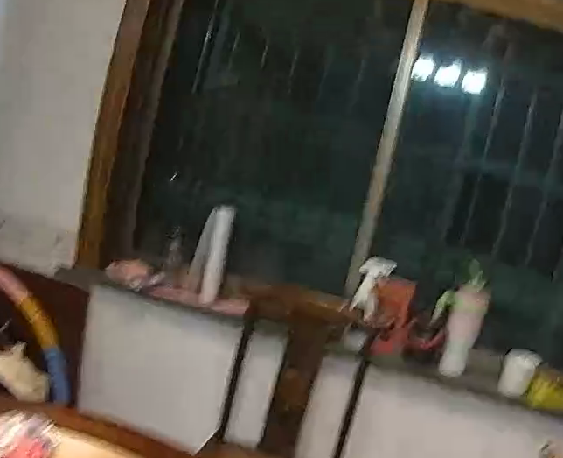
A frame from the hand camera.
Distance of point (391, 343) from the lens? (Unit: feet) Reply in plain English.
Close to 4.9 ft.

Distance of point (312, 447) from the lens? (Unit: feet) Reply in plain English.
Close to 5.0 ft.

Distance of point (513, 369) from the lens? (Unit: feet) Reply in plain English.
Close to 4.6 ft.

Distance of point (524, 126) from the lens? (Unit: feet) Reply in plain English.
Close to 4.8 ft.

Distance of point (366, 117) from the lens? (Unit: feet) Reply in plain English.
Close to 5.1 ft.

